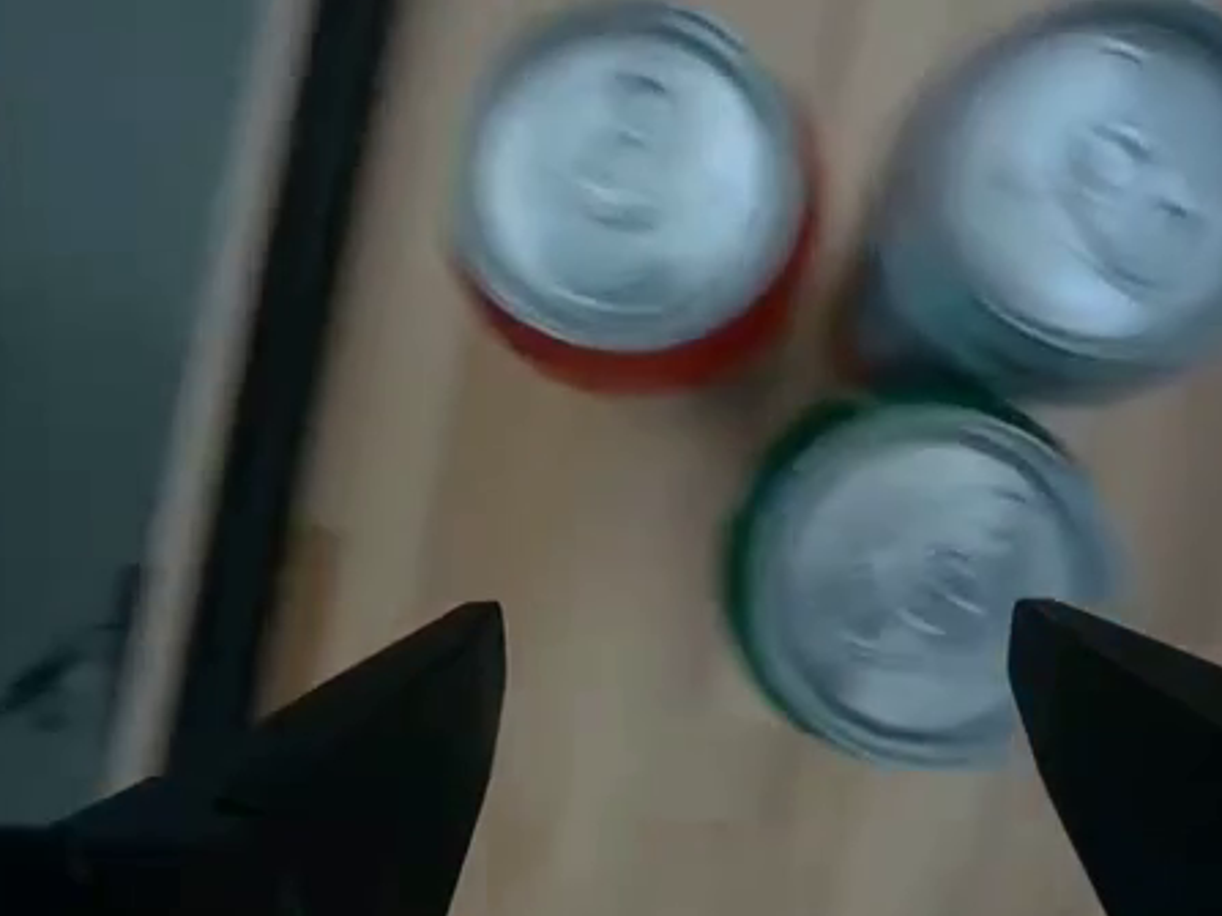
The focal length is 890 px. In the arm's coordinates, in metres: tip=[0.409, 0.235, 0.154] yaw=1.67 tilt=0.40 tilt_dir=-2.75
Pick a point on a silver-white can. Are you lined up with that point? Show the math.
Silver-white can: pixel (1100, 179)
Spot straight below the gripper: (756, 622)
Error right in the picture ≈ 0.051 m
Error up in the picture ≈ 0.064 m
Picture right, in the arm's axes = (cos(yaw), sin(yaw)) = (cos(1.67), sin(1.67)) = (-0.099, 0.995)
Picture up, in the arm's axes = (-sin(yaw), cos(yaw)) = (-0.995, -0.099)
Move = error right × picture right + error up × picture up = 0.051 × (-0.099, 0.995) + 0.064 × (-0.995, -0.099) = (-0.069, 0.044) m
Target = tip + move = (0.409, 0.235) + (-0.069, 0.044) = (0.340, 0.279) m
Length of the move = √((-0.069)² + 0.044²) = 0.082 m
Lined up (within 0.02 m)? 0.082 ≥ 0.02, so no
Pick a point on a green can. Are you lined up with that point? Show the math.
Green can: pixel (922, 581)
Spot straight below the gripper: (756, 622)
Error right in the picture ≈ 0.025 m
Error up in the picture ≈ 0.006 m
Picture right, in the arm's axes = (cos(yaw), sin(yaw)) = (cos(1.67), sin(1.67)) = (-0.099, 0.995)
Picture up, in the arm's axes = (-sin(yaw), cos(yaw)) = (-0.995, -0.099)
Move = error right × picture right + error up × picture up = 0.025 × (-0.099, 0.995) + 0.006 × (-0.995, -0.099) = (-0.008, 0.024) m
Target = tip + move = (0.409, 0.235) + (-0.008, 0.024) = (0.401, 0.259) m
Length of the move = √((-0.008)² + 0.024²) = 0.025 m
Lined up (within 0.02 m)? 0.025 ≥ 0.02, so no
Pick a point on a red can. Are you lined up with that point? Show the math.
Red can: pixel (638, 179)
Spot straight below the gripper: (756, 622)
Error right in the picture ≈ -0.016 m
Error up in the picture ≈ 0.065 m
Picture right, in the arm's axes = (cos(yaw), sin(yaw)) = (cos(1.67), sin(1.67)) = (-0.099, 0.995)
Picture up, in the arm's axes = (-sin(yaw), cos(yaw)) = (-0.995, -0.099)
Move = error right × picture right + error up × picture up = -0.016 × (-0.099, 0.995) + 0.065 × (-0.995, -0.099) = (-0.063, -0.022) m
Target = tip + move = (0.409, 0.235) + (-0.063, -0.022) = (0.346, 0.213) m
Length of the move = √((-0.063)² + (-0.022)²) = 0.067 m
Lined up (within 0.02 m)? 0.067 ≥ 0.02, so no
